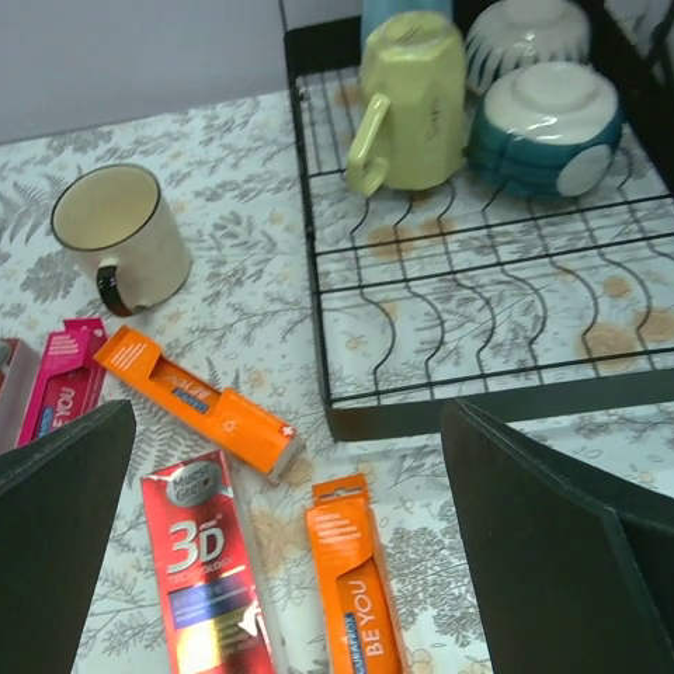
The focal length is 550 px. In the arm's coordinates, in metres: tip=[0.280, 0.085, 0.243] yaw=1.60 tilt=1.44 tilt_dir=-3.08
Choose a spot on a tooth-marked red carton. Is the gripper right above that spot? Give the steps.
Tooth-marked red carton: at (222, 631)
Spot straight below the gripper: (348, 560)
Error right in the image ≈ -0.069 m
Error up in the image ≈ -0.037 m
Image right, in the arm's axes = (cos(yaw), sin(yaw)) = (cos(1.60), sin(1.60)) = (-0.029, 1.000)
Image up, in the arm's axes = (-sin(yaw), cos(yaw)) = (-1.000, -0.029)
Move = error right × image right + error up × image up = -0.069 × (-0.029, 1.000) + (-0.037) × (-1.000, -0.029) = (0.039, -0.068) m
New position = tip + move = (0.280, 0.085) + (0.039, -0.068) = (0.319, 0.017) m
Distance to move = √(0.039² + (-0.068)²) = 0.078 m
Lined up (within 0.02 m)? 0.078 ≥ 0.02, so no
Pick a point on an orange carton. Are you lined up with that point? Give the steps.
Orange carton: at (365, 645)
Spot straight below the gripper: (348, 560)
Error right in the image ≈ 0.008 m
Error up in the image ≈ -0.043 m
Image right, in the arm's axes = (cos(yaw), sin(yaw)) = (cos(1.60), sin(1.60)) = (-0.029, 1.000)
Image up, in the arm's axes = (-sin(yaw), cos(yaw)) = (-1.000, -0.029)
Move = error right × image right + error up × image up = 0.008 × (-0.029, 1.000) + (-0.043) × (-1.000, -0.029) = (0.043, 0.009) m
New position = tip + move = (0.280, 0.085) + (0.043, 0.009) = (0.323, 0.094) m
Distance to move = √(0.043² + 0.009²) = 0.044 m
Lined up (within 0.02 m)? 0.044 ≥ 0.02, so no
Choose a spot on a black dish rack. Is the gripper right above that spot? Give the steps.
Black dish rack: at (391, 410)
Spot straight below the gripper: (348, 560)
Error right in the image ≈ 0.031 m
Error up in the image ≈ 0.072 m
Image right, in the arm's axes = (cos(yaw), sin(yaw)) = (cos(1.60), sin(1.60)) = (-0.029, 1.000)
Image up, in the arm's axes = (-sin(yaw), cos(yaw)) = (-1.000, -0.029)
Move = error right × image right + error up × image up = 0.031 × (-0.029, 1.000) + 0.072 × (-1.000, -0.029) = (-0.073, 0.029) m
New position = tip + move = (0.280, 0.085) + (-0.073, 0.029) = (0.207, 0.114) m
Distance to move = √((-0.073)² + 0.029²) = 0.079 m
Lined up (within 0.02 m)? 0.079 ≥ 0.02, so no
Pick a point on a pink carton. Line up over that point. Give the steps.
Pink carton: at (69, 379)
Spot straight below the gripper: (348, 560)
Error right in the image ≈ -0.204 m
Error up in the image ≈ 0.133 m
Image right, in the arm's axes = (cos(yaw), sin(yaw)) = (cos(1.60), sin(1.60)) = (-0.029, 1.000)
Image up, in the arm's axes = (-sin(yaw), cos(yaw)) = (-1.000, -0.029)
Move = error right × image right + error up × image up = -0.204 × (-0.029, 1.000) + 0.133 × (-1.000, -0.029) = (-0.127, -0.208) m
New position = tip + move = (0.280, 0.085) + (-0.127, -0.208) = (0.153, -0.123) m
Distance to move = √((-0.127)² + (-0.208)²) = 0.244 m
Lined up before moving (within 0.02 m)? 0.244 ≥ 0.02, so no
